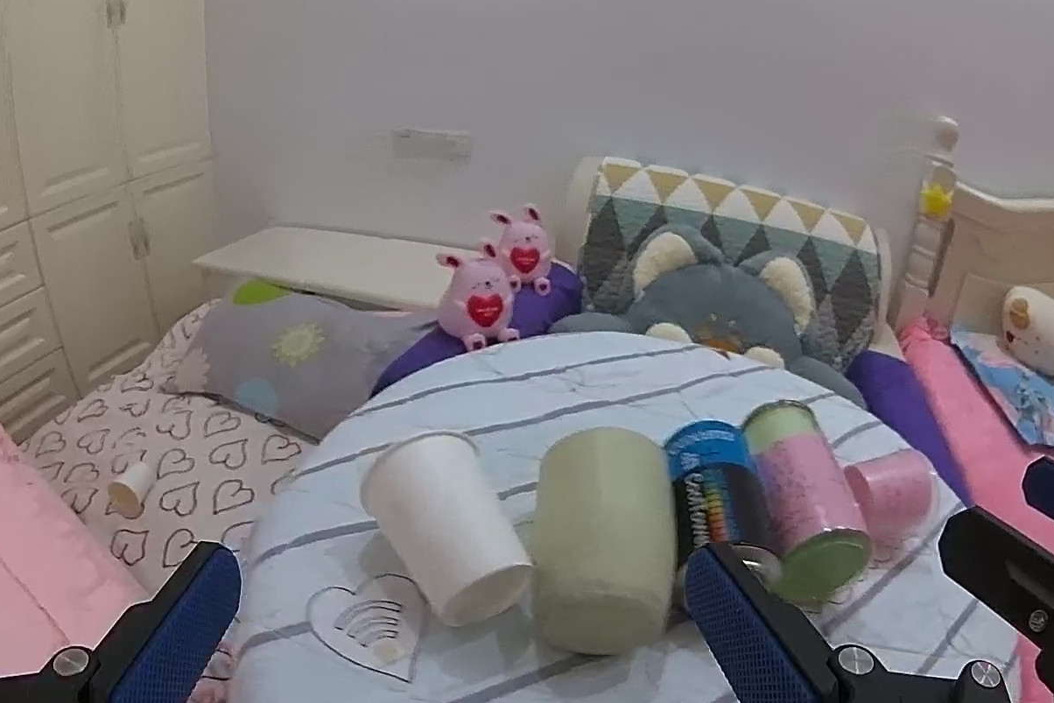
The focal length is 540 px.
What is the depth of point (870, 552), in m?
0.235
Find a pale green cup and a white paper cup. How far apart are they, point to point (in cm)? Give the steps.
Pale green cup: pixel (603, 542), depth ≈ 23.7 cm
White paper cup: pixel (444, 526), depth ≈ 25.6 cm
Offset in the image plane ≈ 7.4 cm
Depth offset = 25.6 - 23.7 = 1.9 cm
Total distance = √(offset in the image plane² + depth offset²) = √(7.4² + 1.9²) = 7.6 cm
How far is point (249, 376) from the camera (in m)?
1.120
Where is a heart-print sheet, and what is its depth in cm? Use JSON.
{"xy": [183, 464], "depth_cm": 98.5}
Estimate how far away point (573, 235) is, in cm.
112.1
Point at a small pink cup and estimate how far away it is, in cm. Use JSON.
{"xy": [891, 491], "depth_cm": 26.9}
